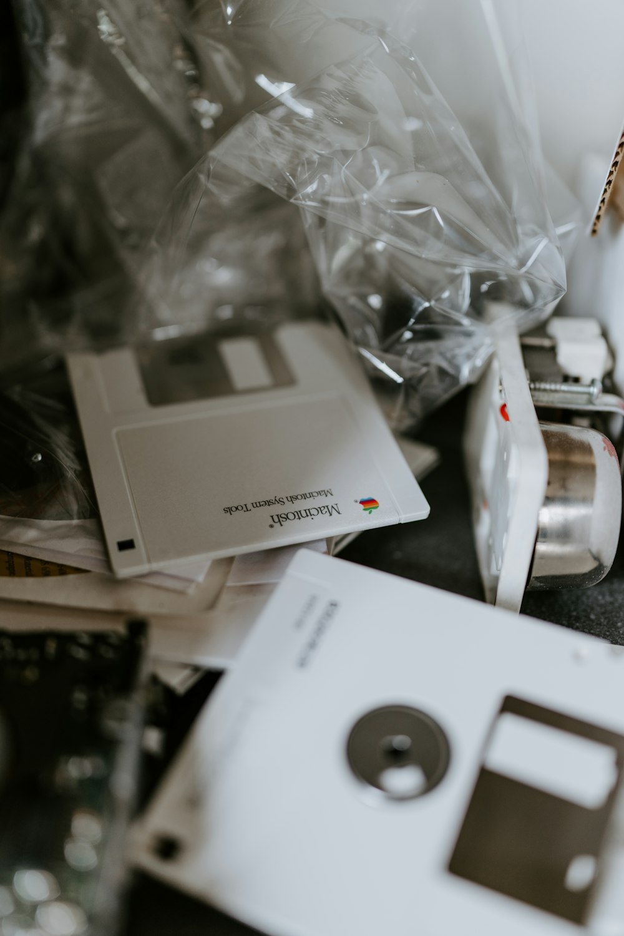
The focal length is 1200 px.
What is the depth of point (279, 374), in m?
0.384
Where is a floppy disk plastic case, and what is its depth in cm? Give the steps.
Location: (237, 447)
Endpoints: (85, 441), (399, 452)
Apparent span = sqrt((399 - 85)**2 + (452 - 441)**2) = 314 px
Physical span ~ 9.2 cm
Distance = focal length * physical span / apparent span = 1200 * 9.2 / 314 = 35.2 cm
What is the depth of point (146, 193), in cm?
39.7
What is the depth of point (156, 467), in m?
0.344
